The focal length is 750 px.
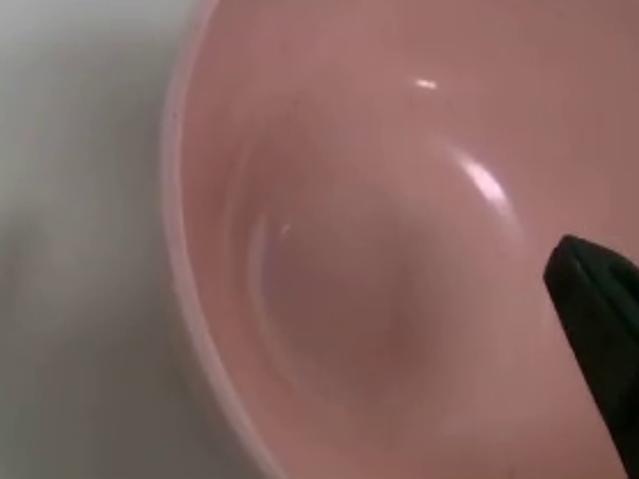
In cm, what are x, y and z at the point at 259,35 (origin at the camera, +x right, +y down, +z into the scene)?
(-1.4, -4.3, 16.5)

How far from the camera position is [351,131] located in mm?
204

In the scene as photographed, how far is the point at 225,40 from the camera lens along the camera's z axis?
147 mm

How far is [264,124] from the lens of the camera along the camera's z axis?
0.18 metres

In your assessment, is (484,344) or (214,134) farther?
(484,344)

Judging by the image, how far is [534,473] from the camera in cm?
17.5

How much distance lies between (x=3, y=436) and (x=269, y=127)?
0.319 ft

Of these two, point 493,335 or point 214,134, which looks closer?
point 214,134

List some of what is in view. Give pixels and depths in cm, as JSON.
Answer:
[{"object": "bowl", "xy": [493, 255], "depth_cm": 21.6}]

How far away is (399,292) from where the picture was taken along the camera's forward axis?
0.681ft

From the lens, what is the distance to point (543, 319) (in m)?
0.21

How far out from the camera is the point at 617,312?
4.51 inches

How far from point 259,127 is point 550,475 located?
10.5 cm

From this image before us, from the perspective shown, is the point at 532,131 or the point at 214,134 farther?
the point at 532,131

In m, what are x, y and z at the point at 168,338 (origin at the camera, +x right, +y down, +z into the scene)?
(-0.039, 0.025, 0.187)

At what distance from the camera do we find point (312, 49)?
185 mm

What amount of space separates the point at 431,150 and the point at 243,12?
0.264 ft

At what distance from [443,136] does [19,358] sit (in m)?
0.13
